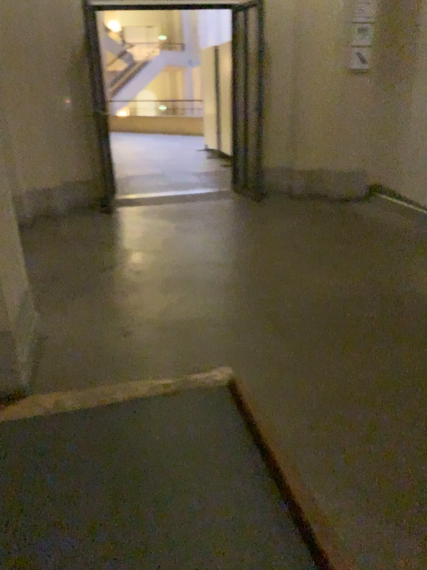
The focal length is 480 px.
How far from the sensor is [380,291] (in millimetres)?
3174

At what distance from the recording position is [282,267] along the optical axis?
3.64m

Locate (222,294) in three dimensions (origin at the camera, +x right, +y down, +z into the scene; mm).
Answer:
(66, 102, 3215)

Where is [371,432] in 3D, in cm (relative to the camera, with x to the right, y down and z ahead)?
(63, 61, 190)

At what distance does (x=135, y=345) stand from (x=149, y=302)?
0.54m

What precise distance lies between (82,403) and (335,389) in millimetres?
1133

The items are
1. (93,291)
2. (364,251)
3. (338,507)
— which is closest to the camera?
(338,507)

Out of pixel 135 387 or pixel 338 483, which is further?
pixel 135 387

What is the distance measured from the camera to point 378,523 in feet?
4.95

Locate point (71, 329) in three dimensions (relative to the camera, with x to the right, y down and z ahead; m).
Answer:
(-0.82, 0.29, 2.78)

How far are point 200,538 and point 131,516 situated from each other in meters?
0.23

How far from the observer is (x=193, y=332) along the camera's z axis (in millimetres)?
2736

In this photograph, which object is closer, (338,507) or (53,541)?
(53,541)

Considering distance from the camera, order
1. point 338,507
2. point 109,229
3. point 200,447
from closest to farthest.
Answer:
point 338,507
point 200,447
point 109,229

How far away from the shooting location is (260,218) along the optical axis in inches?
195

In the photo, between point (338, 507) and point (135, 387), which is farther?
point (135, 387)

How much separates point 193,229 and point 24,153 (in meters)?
1.95

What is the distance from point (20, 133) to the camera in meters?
4.79

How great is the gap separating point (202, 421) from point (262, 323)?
0.99 meters

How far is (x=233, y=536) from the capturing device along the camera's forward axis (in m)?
1.36

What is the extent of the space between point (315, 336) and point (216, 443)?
1.06m

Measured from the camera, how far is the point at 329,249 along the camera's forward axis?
3.99m

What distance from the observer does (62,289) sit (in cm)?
331
